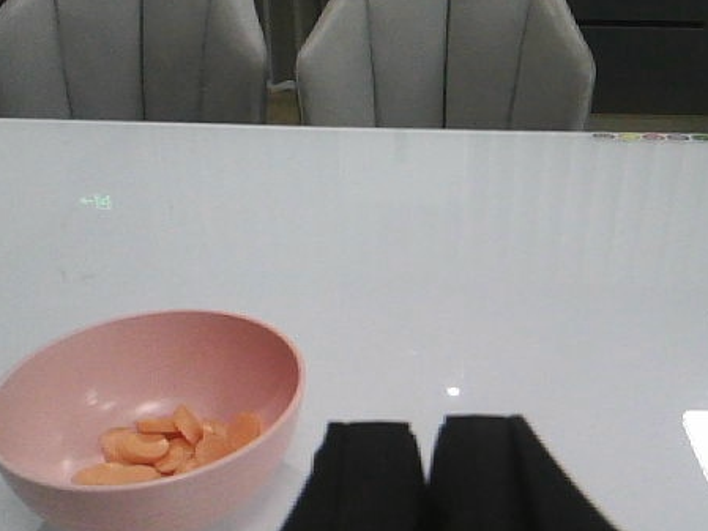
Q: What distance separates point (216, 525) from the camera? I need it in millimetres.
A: About 354 mm.
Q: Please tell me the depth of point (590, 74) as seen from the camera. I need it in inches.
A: The depth is 46.0 in.
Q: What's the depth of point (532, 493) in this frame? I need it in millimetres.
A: 94 mm.
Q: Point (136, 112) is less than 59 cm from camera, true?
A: no
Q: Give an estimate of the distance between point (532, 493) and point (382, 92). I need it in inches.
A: I get 49.2 in.
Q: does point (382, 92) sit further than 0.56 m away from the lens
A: yes
